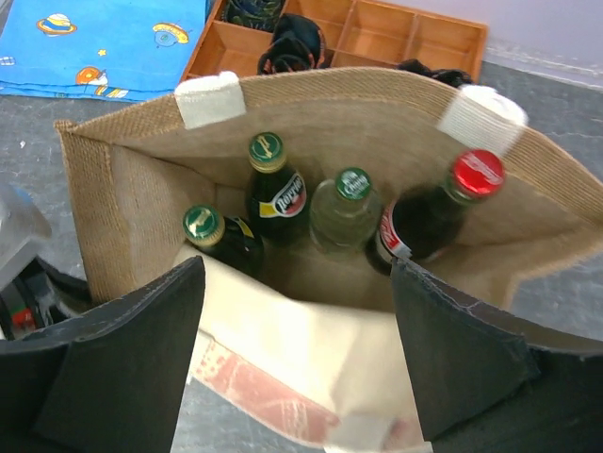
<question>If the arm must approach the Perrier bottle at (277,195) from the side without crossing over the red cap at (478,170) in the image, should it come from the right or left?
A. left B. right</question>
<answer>A. left</answer>
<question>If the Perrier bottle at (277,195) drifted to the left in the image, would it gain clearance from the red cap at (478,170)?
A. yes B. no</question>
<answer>A. yes</answer>
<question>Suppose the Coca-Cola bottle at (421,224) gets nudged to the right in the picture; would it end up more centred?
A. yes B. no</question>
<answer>B. no</answer>
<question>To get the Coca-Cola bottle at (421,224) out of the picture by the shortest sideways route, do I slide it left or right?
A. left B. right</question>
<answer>B. right</answer>
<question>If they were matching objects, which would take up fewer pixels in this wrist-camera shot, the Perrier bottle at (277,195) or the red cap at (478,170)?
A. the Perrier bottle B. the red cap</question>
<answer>A. the Perrier bottle</answer>
